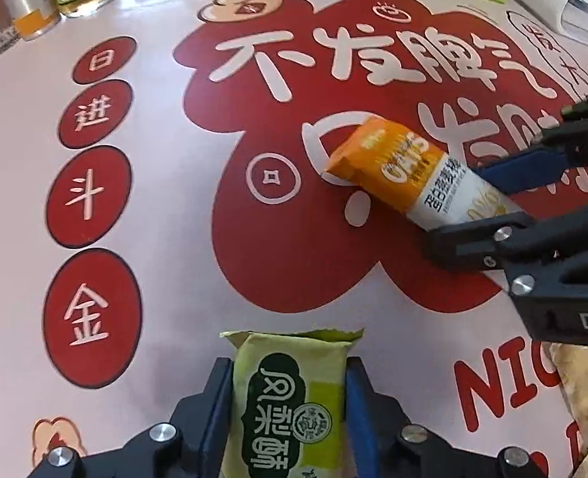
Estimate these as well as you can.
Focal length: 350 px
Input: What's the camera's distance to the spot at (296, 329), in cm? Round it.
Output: 13 centimeters
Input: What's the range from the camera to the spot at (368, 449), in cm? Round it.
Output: 7 centimeters
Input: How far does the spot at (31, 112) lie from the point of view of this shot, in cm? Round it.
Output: 19 centimeters
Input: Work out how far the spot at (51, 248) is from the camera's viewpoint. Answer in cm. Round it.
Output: 14 centimeters
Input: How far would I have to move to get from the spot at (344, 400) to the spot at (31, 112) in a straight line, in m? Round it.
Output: 0.27 meters
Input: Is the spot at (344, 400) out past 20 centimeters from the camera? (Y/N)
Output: N
